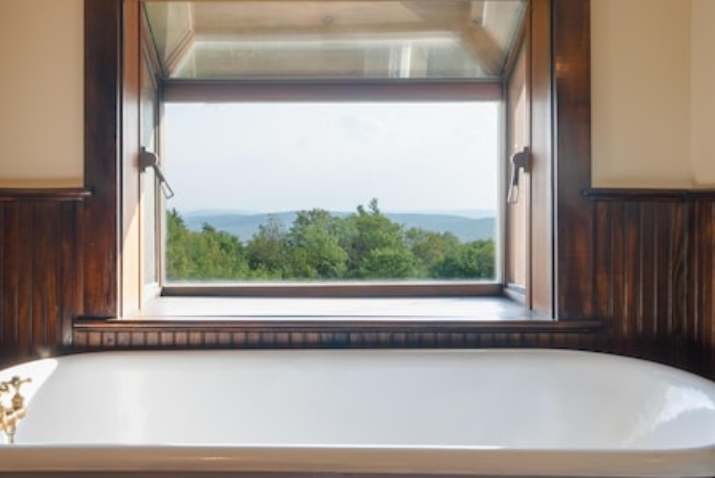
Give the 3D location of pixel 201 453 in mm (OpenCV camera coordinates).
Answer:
(-266, 362, 896)

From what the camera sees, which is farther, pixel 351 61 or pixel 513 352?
pixel 351 61

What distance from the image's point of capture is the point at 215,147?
1.98 m

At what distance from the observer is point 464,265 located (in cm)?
204

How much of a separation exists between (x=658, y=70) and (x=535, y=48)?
36 centimetres

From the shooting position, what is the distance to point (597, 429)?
143 centimetres

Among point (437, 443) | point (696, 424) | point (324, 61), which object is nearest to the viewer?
point (696, 424)

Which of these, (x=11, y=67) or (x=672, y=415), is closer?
(x=672, y=415)

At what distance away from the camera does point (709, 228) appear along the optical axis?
156 centimetres

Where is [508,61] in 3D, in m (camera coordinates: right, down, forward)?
(0.56, -0.66, 1.94)

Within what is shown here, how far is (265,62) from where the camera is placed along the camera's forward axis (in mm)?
1949

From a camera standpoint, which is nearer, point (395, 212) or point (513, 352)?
point (513, 352)

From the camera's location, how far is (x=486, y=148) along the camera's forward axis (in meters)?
2.02

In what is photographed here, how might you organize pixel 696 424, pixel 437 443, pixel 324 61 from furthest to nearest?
pixel 324 61 → pixel 437 443 → pixel 696 424

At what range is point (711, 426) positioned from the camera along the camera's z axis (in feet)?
3.85

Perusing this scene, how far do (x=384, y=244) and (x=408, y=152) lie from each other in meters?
0.37

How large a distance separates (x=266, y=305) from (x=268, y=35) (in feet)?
3.21

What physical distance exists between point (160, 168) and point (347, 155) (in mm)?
708

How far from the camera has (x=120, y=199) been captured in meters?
1.59

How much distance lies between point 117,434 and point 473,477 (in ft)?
3.26

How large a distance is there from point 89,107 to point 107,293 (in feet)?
1.87

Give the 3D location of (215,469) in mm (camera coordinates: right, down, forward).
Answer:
(-240, 388, 895)

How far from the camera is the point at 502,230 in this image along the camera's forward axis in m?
2.01
